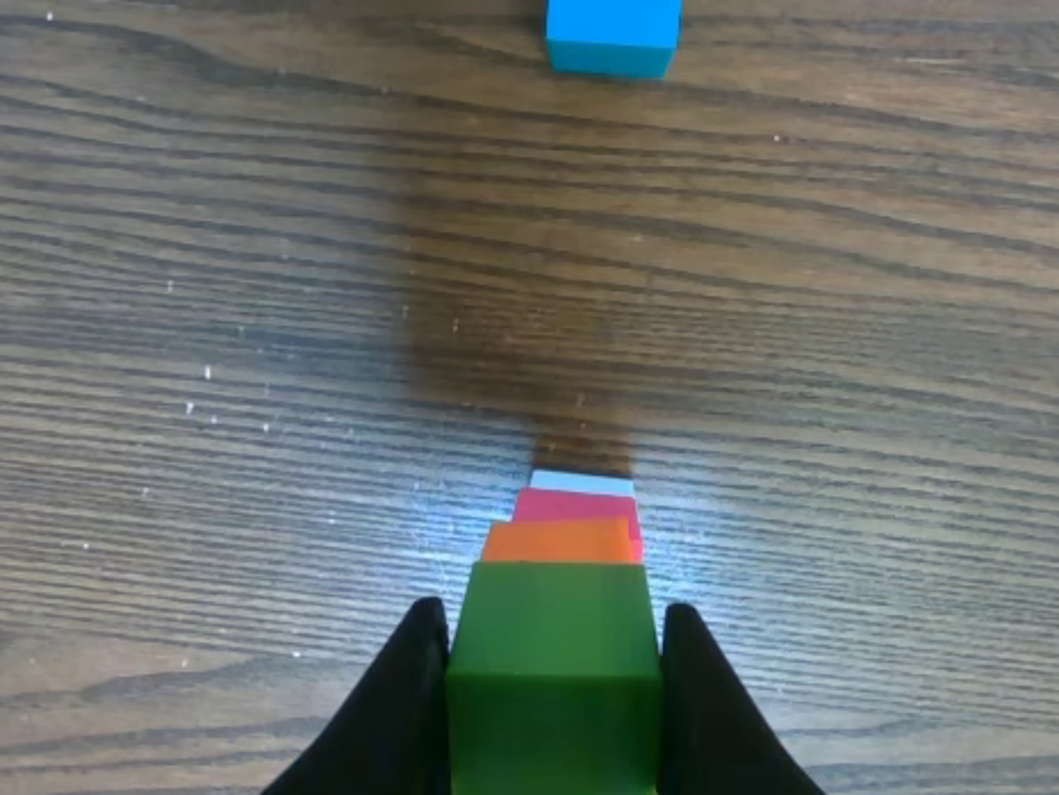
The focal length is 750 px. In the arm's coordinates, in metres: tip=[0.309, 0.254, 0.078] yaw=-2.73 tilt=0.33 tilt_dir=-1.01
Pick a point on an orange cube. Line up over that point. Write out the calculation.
Orange cube: pixel (561, 541)
Spot straight below the gripper: (554, 646)
Error right in the picture ≈ 0.000 m
Error up in the picture ≈ 0.009 m
Picture right, in the arm's axes = (cos(yaw), sin(yaw)) = (cos(-2.73), sin(-2.73)) = (-0.916, -0.400)
Picture up, in the arm's axes = (-sin(yaw), cos(yaw)) = (0.400, -0.916)
Move = error right × picture right + error up × picture up = 0.000 × (-0.916, -0.400) + 0.009 × (0.400, -0.916) = (0.004, -0.008) m
Target = tip + move = (0.309, 0.254) + (0.004, -0.008) = (0.313, 0.246) m
Length of the move = √(0.004² + (-0.008)²) = 0.009 m
Lined up before moving (within 0.02 m)? 0.009 < 0.02, so yes
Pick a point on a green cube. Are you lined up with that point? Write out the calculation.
Green cube: pixel (552, 686)
Spot straight below the gripper: (554, 646)
Error right in the picture ≈ 0.001 m
Error up in the picture ≈ 0.005 m, ignoring height (the point only appears below the landing spot because of the viewpoint)
Picture right, in the arm's axes = (cos(yaw), sin(yaw)) = (cos(-2.73), sin(-2.73)) = (-0.916, -0.400)
Picture up, in the arm's axes = (-sin(yaw), cos(yaw)) = (0.400, -0.916)
Move = error right × picture right + error up × picture up = 0.001 × (-0.916, -0.400) + 0.005 × (0.400, -0.916) = (0.001, -0.005) m
Target = tip + move = (0.309, 0.254) + (0.001, -0.005) = (0.310, 0.249) m
Length of the move = √(0.001² + (-0.005)²) = 0.005 m
Lined up (within 0.02 m)? 0.005 < 0.02, so yes
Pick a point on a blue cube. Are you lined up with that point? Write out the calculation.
Blue cube: pixel (613, 35)
Spot straight below the gripper: (554, 646)
Error right in the picture ≈ 0.006 m
Error up in the picture ≈ 0.096 m
Picture right, in the arm's axes = (cos(yaw), sin(yaw)) = (cos(-2.73), sin(-2.73)) = (-0.916, -0.400)
Picture up, in the arm's axes = (-sin(yaw), cos(yaw)) = (0.400, -0.916)
Move = error right × picture right + error up × picture up = 0.006 × (-0.916, -0.400) + 0.096 × (0.400, -0.916) = (0.033, -0.090) m
Target = tip + move = (0.309, 0.254) + (0.033, -0.090) = (0.342, 0.164) m
Length of the move = √(0.033² + (-0.090)²) = 0.096 m
Lined up (within 0.02 m)? 0.096 ≥ 0.02, so no
